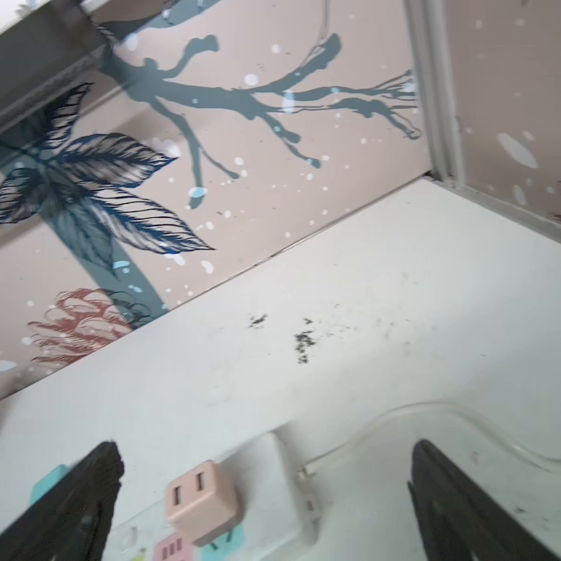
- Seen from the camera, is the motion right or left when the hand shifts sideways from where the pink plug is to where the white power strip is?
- Right.
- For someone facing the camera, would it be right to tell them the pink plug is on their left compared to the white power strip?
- No.
